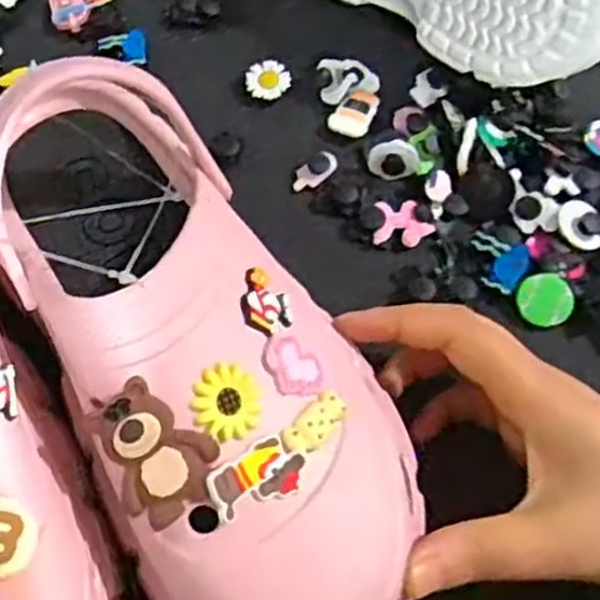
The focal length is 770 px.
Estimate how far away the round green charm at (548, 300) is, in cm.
34.9
